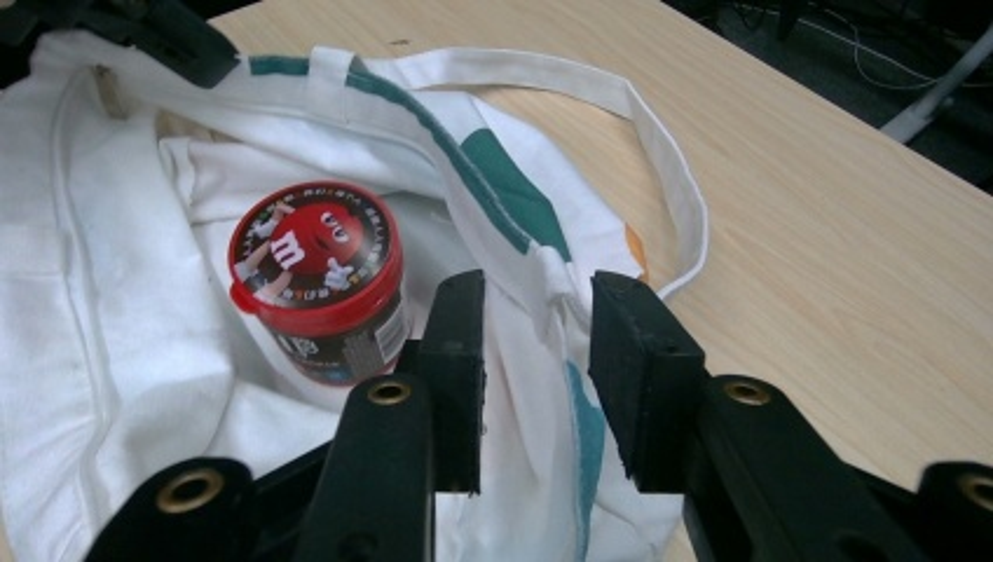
Lengthwise, the red-lidded candy jar located at (319,282) comes in at around 8.9cm.
The red-lidded candy jar located at (319,282) is approximately 6.2cm in width.
The red-lidded candy jar located at (319,282) sits 18.5cm from the camera.
